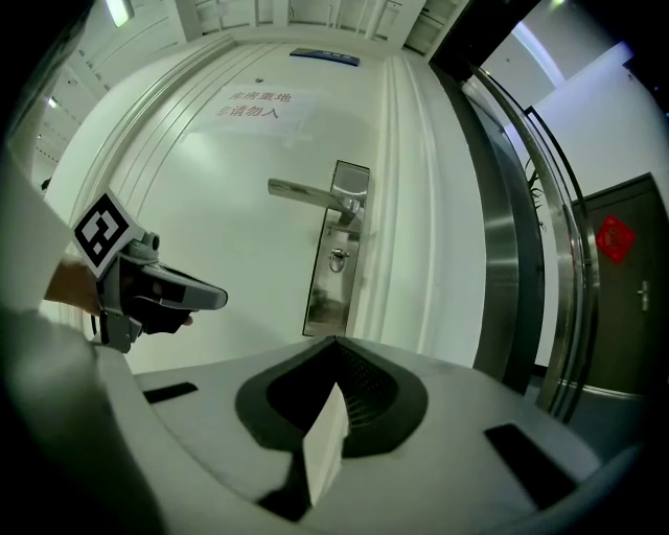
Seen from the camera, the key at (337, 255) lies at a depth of 26.0 cm.
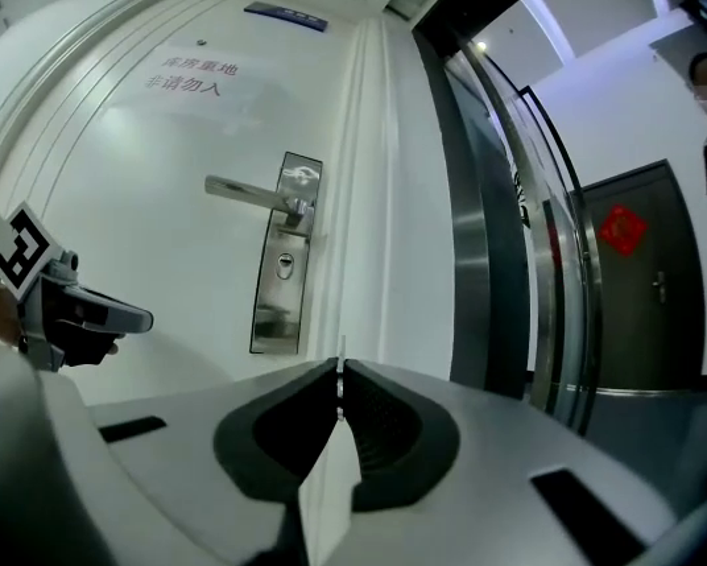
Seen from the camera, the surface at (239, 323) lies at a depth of 25.7 cm.
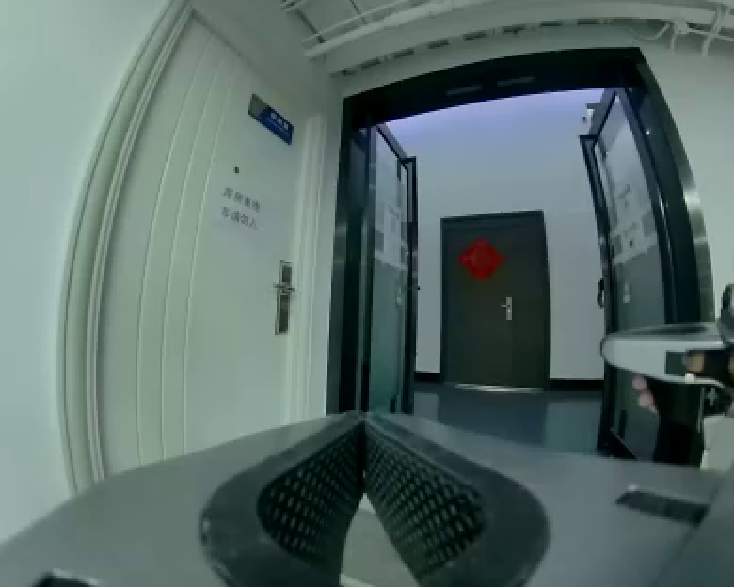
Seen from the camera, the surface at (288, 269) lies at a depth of 133.0 cm.
